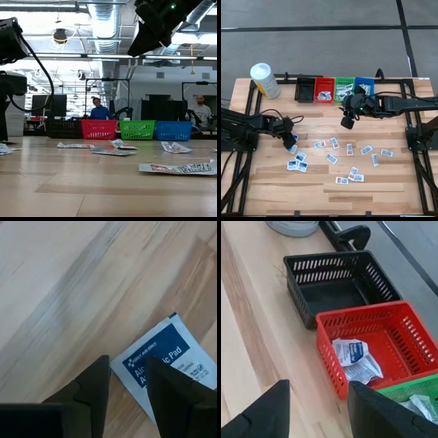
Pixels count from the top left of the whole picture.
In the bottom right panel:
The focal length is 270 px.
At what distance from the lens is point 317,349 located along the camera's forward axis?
382mm

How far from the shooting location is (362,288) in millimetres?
475

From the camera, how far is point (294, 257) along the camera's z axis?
39.7 cm

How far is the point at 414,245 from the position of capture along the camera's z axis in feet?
7.915

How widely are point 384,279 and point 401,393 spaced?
185 mm

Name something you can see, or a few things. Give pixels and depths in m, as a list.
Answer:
- red bin [380,348]: 0.415 m

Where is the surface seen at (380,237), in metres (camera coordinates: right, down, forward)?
(0.413, -0.761, 2.333)

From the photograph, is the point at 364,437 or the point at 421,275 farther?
the point at 421,275

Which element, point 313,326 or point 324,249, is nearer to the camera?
point 313,326

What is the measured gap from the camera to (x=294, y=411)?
0.318 meters

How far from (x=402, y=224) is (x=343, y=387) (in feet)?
8.346

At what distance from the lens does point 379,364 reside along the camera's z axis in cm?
39.5

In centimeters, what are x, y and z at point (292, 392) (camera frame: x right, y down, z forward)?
(-4.7, 7.9, 33.2)

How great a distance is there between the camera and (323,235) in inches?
21.38

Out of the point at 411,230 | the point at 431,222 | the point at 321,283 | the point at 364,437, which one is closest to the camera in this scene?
the point at 364,437

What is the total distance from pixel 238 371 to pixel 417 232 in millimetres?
2569

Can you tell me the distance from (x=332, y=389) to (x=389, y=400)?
27.0 centimetres

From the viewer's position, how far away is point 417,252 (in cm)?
236.8
